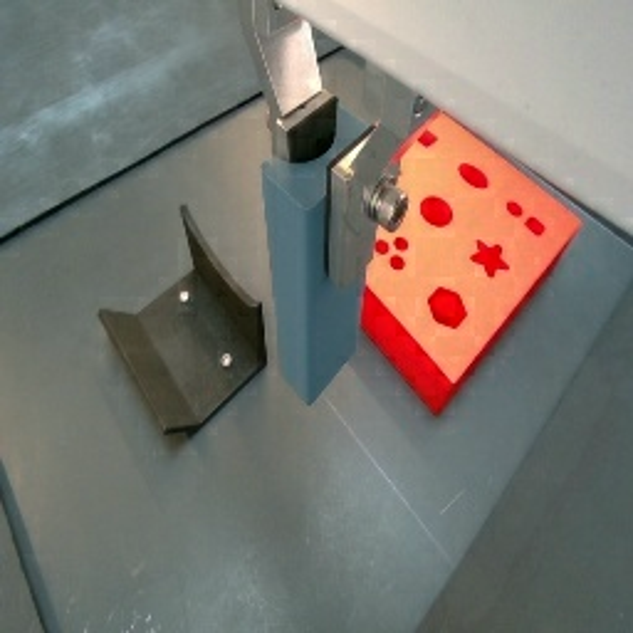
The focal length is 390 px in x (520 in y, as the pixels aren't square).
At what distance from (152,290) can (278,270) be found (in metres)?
0.30

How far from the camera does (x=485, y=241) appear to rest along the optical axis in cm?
39.2

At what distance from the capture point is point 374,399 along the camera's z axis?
36.8cm

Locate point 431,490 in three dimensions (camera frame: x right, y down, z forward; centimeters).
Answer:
(10.5, 11.3, 33.1)

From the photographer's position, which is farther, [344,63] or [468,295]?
[344,63]

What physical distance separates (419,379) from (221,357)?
0.19 meters

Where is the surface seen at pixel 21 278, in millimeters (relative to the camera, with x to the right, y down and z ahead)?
(-316, -31, 418)

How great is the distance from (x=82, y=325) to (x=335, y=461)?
0.28 metres

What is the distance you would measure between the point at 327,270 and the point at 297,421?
0.724 ft

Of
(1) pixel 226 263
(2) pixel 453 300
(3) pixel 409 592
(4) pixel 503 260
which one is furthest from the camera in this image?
(1) pixel 226 263

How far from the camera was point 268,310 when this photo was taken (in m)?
0.41

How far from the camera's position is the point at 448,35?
67 mm

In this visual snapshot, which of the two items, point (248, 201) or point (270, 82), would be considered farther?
point (248, 201)

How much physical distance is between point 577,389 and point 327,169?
14.04 inches

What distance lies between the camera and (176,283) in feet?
1.35

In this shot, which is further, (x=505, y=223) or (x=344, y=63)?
(x=344, y=63)

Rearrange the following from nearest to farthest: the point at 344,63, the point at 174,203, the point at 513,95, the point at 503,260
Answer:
the point at 513,95
the point at 503,260
the point at 174,203
the point at 344,63

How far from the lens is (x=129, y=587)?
29.2 centimetres

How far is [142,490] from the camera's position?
32.4 centimetres

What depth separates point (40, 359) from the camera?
37.5cm

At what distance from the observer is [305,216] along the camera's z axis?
0.13m

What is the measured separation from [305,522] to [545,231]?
1.078 feet

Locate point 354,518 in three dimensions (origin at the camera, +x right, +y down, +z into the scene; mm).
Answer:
(38, 126, 320)
